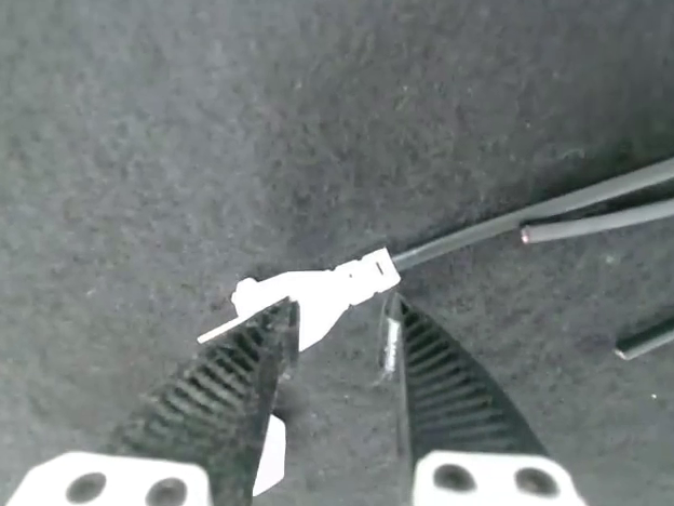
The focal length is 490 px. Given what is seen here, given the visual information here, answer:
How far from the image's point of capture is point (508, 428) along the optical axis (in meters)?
0.088

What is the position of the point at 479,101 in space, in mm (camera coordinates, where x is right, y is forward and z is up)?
(34, 115, 36)

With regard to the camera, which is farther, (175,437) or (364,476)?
(364,476)

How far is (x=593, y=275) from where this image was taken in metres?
0.142

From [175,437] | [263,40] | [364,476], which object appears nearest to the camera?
[175,437]

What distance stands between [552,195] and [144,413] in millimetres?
110

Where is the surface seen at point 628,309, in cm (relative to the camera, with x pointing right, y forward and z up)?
(9.0, 14.9, -1.8)

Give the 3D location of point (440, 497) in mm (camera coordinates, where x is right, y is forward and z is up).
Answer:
(16, 73, -37)

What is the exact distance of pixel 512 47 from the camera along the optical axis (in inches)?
4.30

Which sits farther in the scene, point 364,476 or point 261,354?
point 364,476

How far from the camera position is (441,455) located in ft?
0.263

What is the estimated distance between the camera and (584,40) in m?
0.109

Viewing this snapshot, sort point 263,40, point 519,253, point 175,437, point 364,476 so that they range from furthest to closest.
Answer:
point 364,476 → point 519,253 → point 263,40 → point 175,437

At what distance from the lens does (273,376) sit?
0.112m

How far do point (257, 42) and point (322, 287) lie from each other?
0.066m

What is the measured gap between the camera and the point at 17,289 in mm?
139

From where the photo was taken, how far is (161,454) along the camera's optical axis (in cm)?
8.4

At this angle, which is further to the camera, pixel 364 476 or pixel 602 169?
pixel 364 476

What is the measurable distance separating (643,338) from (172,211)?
0.487 feet

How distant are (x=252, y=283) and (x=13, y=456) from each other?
4.49 inches

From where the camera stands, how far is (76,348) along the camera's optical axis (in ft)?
0.493

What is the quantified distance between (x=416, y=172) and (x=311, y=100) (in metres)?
0.032

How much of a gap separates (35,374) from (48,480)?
94 millimetres
